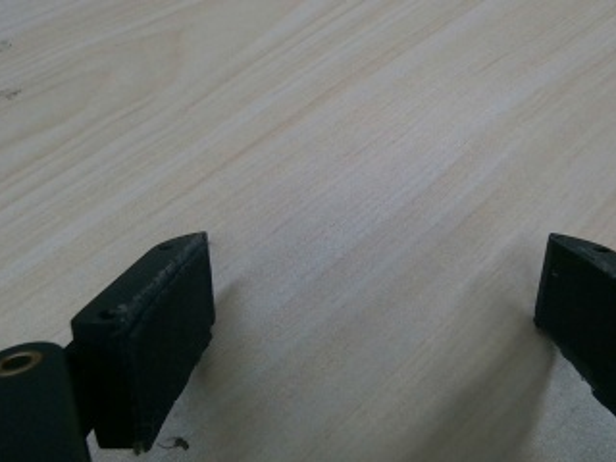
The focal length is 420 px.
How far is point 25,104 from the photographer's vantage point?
148 millimetres

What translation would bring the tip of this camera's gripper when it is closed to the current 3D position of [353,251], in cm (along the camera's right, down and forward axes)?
(-0.6, -0.2, 0.2)

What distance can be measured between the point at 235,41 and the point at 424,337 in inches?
4.92

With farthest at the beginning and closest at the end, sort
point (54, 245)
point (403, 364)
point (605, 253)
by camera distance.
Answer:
point (54, 245)
point (403, 364)
point (605, 253)

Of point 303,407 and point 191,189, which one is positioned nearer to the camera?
point 303,407

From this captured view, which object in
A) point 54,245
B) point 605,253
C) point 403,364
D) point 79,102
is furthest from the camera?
point 79,102

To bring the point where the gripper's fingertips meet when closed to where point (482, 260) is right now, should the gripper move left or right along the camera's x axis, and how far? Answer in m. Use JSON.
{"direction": "right", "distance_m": 0.029}

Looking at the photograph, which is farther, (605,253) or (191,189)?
(191,189)

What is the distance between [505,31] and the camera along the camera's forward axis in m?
0.152

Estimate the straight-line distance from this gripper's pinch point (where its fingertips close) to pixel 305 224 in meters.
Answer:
0.022

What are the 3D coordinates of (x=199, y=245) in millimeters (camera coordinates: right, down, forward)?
(-21, 3, 85)

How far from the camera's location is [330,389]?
98mm

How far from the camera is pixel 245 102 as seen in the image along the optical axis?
14.2cm

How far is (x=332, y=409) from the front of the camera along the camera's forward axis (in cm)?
9.6

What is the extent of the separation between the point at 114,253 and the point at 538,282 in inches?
4.53

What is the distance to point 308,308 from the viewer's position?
0.108 metres

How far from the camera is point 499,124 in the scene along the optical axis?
0.132 m

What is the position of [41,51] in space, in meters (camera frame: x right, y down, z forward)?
(-0.098, -0.066, 0.161)

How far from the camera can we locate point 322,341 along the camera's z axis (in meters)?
0.103

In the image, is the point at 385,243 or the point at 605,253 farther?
the point at 385,243

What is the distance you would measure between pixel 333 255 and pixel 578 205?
0.073 m

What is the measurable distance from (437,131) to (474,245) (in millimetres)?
41

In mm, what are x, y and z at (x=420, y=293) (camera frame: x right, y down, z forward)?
(29, 16, 107)

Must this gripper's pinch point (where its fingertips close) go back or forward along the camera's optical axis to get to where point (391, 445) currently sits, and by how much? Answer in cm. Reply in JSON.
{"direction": "back", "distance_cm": 2.1}

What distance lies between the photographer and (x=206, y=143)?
135mm

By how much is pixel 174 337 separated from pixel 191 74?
107mm
